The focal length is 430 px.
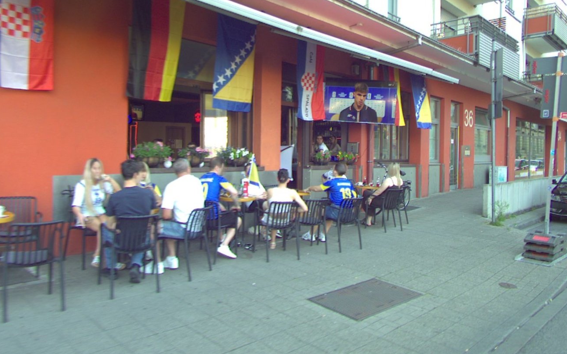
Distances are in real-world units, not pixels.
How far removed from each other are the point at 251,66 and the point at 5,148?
13.1ft

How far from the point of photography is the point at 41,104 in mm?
5232

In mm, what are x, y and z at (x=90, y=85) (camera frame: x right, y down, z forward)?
(-2616, -1196, 5675)

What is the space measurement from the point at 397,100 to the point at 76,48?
309 inches

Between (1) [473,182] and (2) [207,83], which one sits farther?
(1) [473,182]

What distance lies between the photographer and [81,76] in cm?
558

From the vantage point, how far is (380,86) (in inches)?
394

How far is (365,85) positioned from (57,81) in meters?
6.68

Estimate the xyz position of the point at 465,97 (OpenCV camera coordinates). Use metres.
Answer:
(6.29, -2.68, 15.33)

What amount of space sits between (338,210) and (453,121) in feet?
31.6

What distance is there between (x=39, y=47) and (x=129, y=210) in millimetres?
2409

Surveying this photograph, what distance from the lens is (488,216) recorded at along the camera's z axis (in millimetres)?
10133

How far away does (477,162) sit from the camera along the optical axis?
1678 centimetres

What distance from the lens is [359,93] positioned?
9967 mm

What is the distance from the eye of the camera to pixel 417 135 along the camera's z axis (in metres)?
13.1

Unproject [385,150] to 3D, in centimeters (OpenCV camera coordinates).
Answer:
(284, -71, 1224)

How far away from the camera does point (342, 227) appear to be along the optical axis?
7.24 m

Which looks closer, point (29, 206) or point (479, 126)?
point (29, 206)

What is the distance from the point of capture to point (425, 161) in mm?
13192

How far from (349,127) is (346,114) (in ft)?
2.53

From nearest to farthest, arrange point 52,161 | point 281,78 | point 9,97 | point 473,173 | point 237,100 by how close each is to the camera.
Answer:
point 9,97, point 52,161, point 237,100, point 281,78, point 473,173

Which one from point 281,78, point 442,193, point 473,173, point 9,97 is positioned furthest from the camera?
point 473,173
